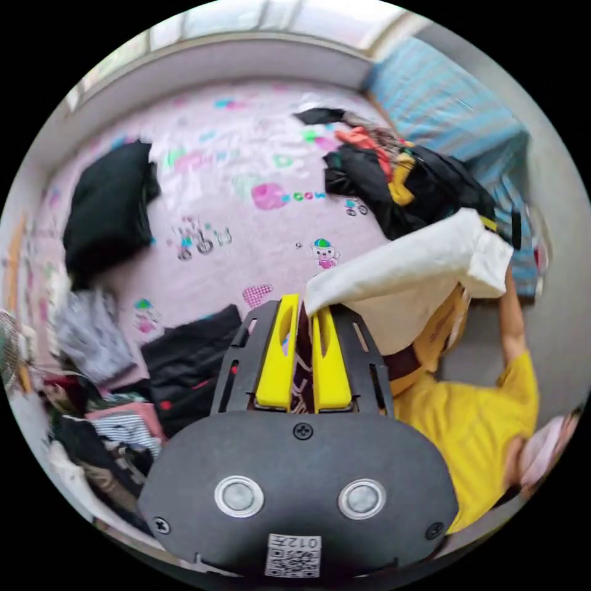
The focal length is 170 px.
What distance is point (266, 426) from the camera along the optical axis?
0.047 metres

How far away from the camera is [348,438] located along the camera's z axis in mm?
43

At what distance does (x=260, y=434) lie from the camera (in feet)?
0.146

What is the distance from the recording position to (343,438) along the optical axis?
0.043 m

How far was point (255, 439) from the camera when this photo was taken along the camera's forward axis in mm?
43

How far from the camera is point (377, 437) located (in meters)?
0.042
